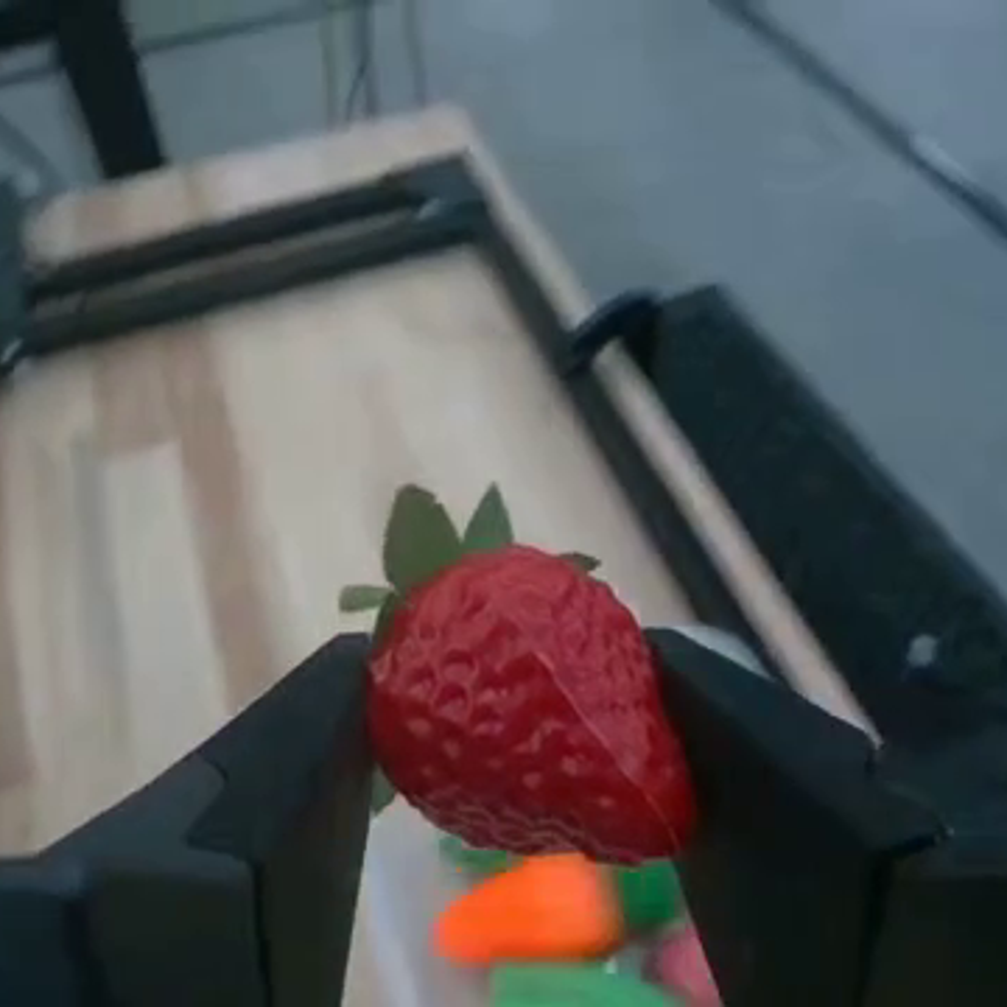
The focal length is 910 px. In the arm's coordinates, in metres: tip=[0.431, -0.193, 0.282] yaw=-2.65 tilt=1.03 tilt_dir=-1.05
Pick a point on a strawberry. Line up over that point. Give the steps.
Strawberry: pixel (518, 728)
Going straight down, the gripper lands at: (509, 665)
Error right in the image ≈ 0.000 m
Error up in the image ≈ -0.016 m
Image right, in the arm's axes = (cos(yaw), sin(yaw)) = (cos(-2.65), sin(-2.65)) = (-0.882, -0.472)
Image up, in the arm's axes = (-sin(yaw), cos(yaw)) = (0.472, -0.882)
Move = error right · image right + error up · image up = 0.000 · (-0.882, -0.472) + (-0.016) · (0.472, -0.882) = (-0.008, 0.014) m
Target = tip + move = (0.431, -0.193) + (-0.008, 0.014) = (0.423, -0.179) m
Distance to move = √((-0.008)² + 0.014²) = 0.016 m
Lined up already (within 0.02 m)? 0.016 < 0.02, so yes
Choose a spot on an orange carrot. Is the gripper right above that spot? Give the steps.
Orange carrot: pixel (538, 913)
Going straight down, the gripper lands at: (509, 665)
Error right in the image ≈ 0.023 m
Error up in the image ≈ 0.039 m (measured in the arm's xy plane; from this camera angle, the point appears below the landing spot)
Image right, in the arm's axes = (cos(yaw), sin(yaw)) = (cos(-2.65), sin(-2.65)) = (-0.882, -0.472)
Image up, in the arm's axes = (-sin(yaw), cos(yaw)) = (0.472, -0.882)
Move = error right · image right + error up · image up = 0.023 · (-0.882, -0.472) + 0.039 · (0.472, -0.882) = (-0.002, -0.045) m
Target = tip + move = (0.431, -0.193) + (-0.002, -0.045) = (0.429, -0.238) m
Distance to move = √((-0.002)² + (-0.045)²) = 0.045 m
Lined up (within 0.02 m)? 0.045 ≥ 0.02, so no
